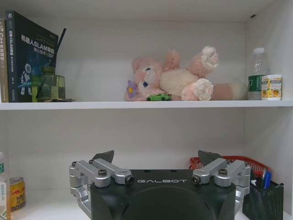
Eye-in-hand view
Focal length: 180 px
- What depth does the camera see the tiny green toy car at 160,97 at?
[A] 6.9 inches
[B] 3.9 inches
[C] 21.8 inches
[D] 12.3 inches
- [C] 21.8 inches
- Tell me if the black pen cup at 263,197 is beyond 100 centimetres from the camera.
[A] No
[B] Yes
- [A] No
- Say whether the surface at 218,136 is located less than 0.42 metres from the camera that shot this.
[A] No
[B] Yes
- [A] No
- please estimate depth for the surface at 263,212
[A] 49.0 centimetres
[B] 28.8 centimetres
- [A] 49.0 centimetres
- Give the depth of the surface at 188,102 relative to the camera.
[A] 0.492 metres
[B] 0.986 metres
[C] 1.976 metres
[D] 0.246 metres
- [A] 0.492 metres
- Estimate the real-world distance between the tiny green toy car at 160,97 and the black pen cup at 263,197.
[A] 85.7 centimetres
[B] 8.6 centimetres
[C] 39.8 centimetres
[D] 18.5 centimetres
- [C] 39.8 centimetres
